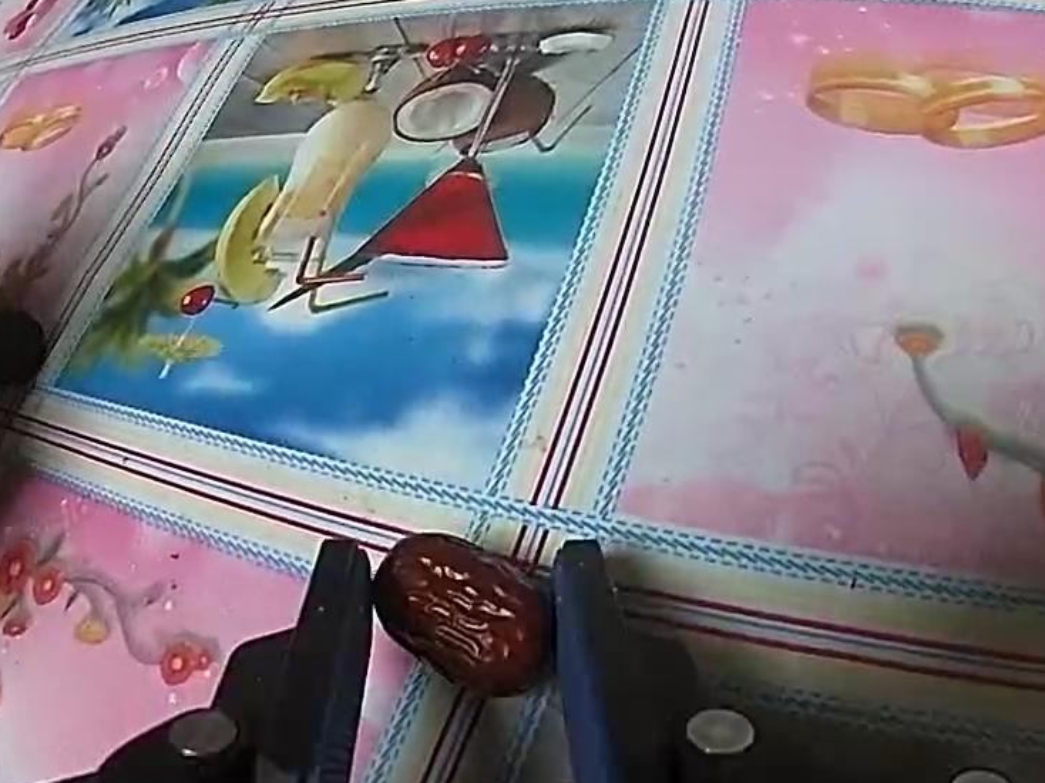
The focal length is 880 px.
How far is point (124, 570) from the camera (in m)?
0.163
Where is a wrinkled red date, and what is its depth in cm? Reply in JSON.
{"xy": [464, 619], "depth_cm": 11.7}
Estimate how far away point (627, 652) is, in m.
0.093
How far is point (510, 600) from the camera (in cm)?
11.7
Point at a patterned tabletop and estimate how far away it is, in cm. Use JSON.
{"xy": [970, 261], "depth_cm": 13.2}
